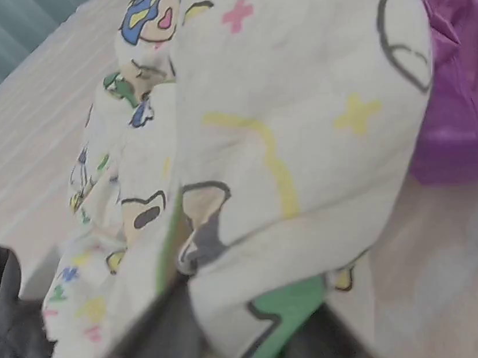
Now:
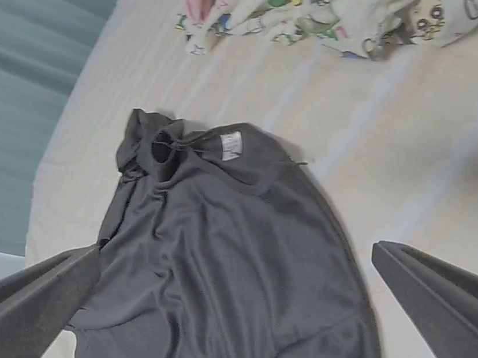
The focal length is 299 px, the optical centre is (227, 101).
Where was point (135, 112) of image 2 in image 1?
[2, 251]
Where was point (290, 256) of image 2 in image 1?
out of view
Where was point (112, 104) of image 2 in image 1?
[5, 161]
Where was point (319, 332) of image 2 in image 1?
out of view
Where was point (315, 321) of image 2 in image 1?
out of view
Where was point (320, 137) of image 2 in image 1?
out of view
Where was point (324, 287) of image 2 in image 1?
out of view
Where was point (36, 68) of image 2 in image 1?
out of view
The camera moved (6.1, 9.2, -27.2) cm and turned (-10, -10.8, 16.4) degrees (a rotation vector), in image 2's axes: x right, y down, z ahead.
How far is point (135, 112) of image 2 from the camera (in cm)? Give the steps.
Match in image 1: (2, 251)
Lens distortion: too large to triangulate
Estimated depth ≈ 47.6 cm
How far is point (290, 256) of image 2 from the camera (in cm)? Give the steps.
Match in image 1: out of view, so can't triangulate
Estimated depth ≈ 22.6 cm
